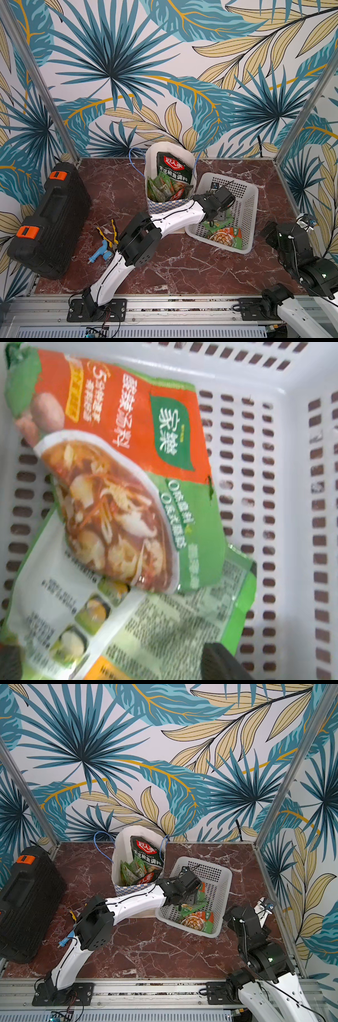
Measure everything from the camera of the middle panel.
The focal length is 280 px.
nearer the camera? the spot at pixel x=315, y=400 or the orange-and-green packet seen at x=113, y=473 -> the orange-and-green packet seen at x=113, y=473
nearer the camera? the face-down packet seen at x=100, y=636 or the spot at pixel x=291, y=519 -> the face-down packet seen at x=100, y=636
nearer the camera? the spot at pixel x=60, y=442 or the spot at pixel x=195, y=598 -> the spot at pixel x=60, y=442
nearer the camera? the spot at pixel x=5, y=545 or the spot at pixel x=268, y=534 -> the spot at pixel x=5, y=545
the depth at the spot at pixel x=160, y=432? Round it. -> 0.17 metres
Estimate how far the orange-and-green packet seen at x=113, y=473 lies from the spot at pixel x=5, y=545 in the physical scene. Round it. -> 0.07 metres
